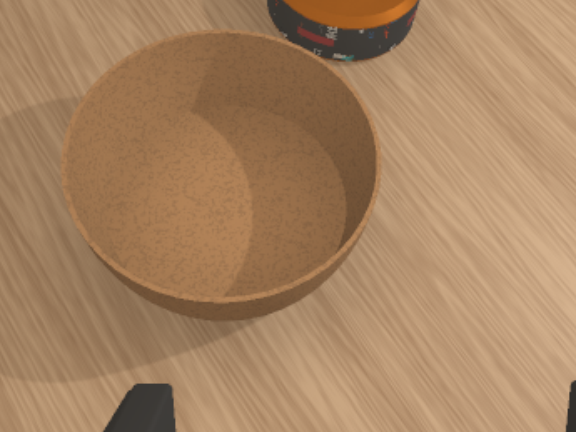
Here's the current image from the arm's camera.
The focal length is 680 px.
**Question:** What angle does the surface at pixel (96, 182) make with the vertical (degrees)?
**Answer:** 13

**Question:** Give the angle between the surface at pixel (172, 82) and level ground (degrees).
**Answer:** 80

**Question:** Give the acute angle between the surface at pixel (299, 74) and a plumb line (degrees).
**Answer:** 5

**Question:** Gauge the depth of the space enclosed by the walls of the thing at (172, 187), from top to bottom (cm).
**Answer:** 5

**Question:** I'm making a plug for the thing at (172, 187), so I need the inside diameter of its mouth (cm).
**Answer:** 12

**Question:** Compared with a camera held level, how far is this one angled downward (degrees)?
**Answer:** 64

